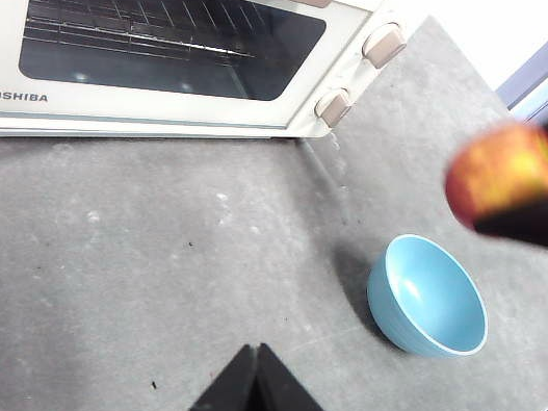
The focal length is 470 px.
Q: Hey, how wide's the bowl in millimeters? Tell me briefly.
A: Just about 115 mm.
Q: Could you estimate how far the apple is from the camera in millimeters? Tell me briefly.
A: It's roughly 206 mm from the lens.
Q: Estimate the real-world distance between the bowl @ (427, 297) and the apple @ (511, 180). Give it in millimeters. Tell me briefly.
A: My estimate is 303 mm.
